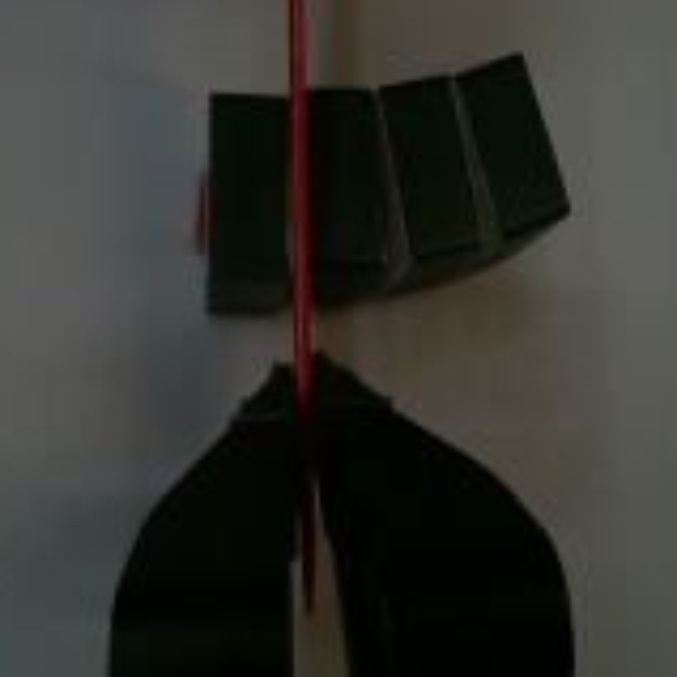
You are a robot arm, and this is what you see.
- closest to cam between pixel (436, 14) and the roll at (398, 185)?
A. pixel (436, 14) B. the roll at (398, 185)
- B.
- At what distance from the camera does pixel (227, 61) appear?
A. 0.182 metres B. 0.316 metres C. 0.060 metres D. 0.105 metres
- A.
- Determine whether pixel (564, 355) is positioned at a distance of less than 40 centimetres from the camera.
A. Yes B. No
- A.
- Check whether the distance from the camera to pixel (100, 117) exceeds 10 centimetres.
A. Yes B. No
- A.
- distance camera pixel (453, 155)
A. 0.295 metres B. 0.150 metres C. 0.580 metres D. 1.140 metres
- B.
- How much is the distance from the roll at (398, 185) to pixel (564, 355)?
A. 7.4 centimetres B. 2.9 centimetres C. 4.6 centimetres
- A.
